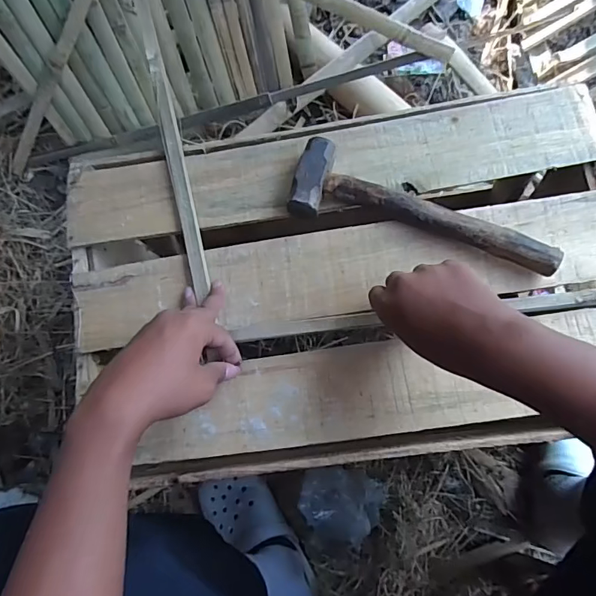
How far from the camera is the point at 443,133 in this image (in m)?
0.485

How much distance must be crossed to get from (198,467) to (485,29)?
36.63 inches

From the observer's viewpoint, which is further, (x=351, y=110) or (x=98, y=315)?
(x=351, y=110)

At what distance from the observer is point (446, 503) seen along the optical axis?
2.366 feet

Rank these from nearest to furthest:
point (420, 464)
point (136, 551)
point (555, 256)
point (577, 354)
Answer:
point (577, 354) → point (555, 256) → point (136, 551) → point (420, 464)

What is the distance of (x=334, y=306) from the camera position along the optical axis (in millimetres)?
460

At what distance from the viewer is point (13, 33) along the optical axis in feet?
2.191

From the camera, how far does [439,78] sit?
33.20 inches

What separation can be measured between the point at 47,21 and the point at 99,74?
9.3cm

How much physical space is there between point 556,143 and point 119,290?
1.624ft

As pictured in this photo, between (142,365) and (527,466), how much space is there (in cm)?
65.6

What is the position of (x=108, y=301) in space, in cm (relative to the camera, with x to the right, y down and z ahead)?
(-21.0, 0.4, 49.3)

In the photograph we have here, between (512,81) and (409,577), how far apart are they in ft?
2.788

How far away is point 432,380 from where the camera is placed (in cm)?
43.9

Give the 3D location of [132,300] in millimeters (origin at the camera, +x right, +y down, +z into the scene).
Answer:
(-182, 3, 490)

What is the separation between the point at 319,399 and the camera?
0.447 metres

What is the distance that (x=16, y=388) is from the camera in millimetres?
790

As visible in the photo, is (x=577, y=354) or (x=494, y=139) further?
(x=494, y=139)

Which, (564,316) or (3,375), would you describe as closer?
(564,316)

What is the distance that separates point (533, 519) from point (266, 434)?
529 mm

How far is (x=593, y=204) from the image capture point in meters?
0.448

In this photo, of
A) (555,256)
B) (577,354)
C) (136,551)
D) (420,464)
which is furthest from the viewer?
(420,464)

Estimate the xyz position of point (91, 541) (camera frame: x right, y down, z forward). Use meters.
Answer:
(-0.140, 0.165, 0.302)
